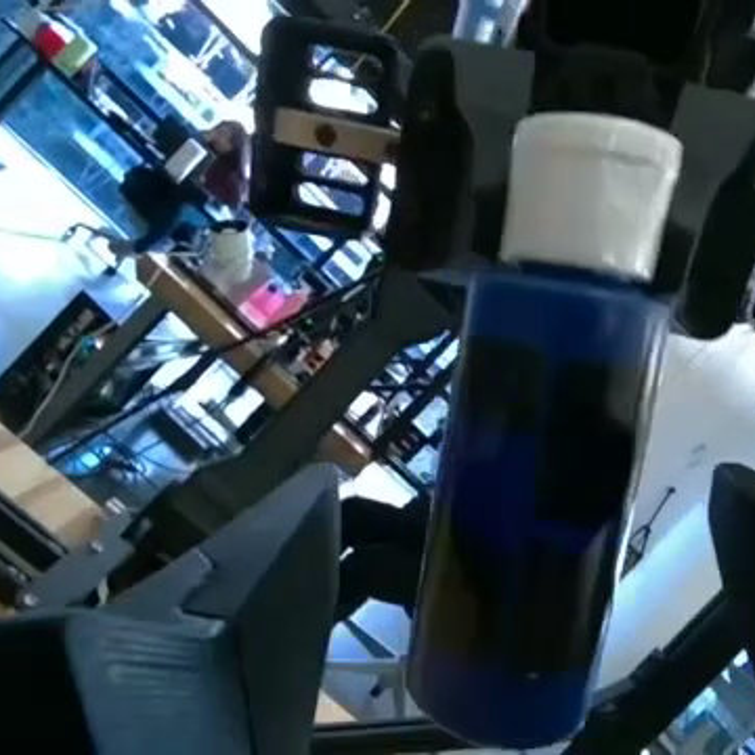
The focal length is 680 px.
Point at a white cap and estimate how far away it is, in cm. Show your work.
Pixel: (596, 164)
Endpoints: (509, 181), (667, 204)
Apparent span = sqrt((667 - 509)**2 + (204 - 181)**2) = 160 px
True span ~ 2.4 cm
Distance = focal length * true span / apparent span = 680 * 2.4 / 160 = 10.2 cm
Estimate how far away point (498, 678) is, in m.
0.111
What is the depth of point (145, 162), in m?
3.532
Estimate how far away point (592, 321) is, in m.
0.101
